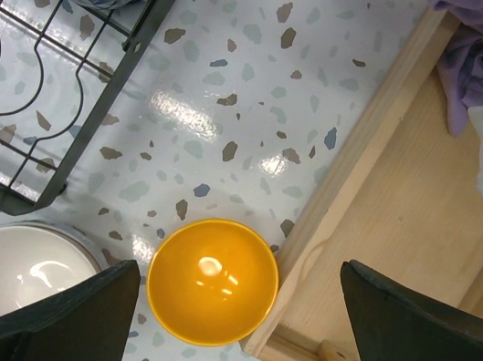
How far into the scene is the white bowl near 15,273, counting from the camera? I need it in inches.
approximately 11.5 in
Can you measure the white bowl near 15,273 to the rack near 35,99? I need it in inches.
approximately 5.9 in
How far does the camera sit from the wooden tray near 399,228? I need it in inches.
approximately 15.0 in
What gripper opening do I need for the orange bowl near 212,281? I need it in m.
approximately 0.110 m
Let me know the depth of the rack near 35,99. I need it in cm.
approximately 30.8 cm
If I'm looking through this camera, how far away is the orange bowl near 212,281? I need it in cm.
approximately 33.5 cm
